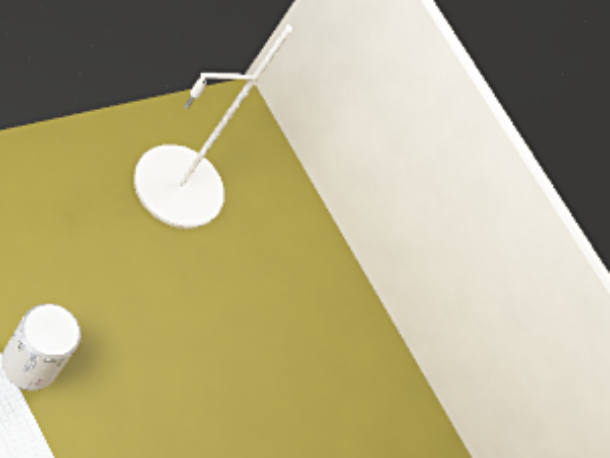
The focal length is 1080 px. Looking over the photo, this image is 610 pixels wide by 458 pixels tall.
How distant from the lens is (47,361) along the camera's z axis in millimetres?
1280

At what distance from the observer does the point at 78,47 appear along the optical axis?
2.549 metres

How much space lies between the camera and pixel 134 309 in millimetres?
1485

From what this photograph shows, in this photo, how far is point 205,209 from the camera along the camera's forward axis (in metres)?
1.608

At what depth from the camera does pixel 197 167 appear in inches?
64.57

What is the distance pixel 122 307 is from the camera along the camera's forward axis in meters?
1.478

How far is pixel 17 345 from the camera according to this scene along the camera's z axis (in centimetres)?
129.1
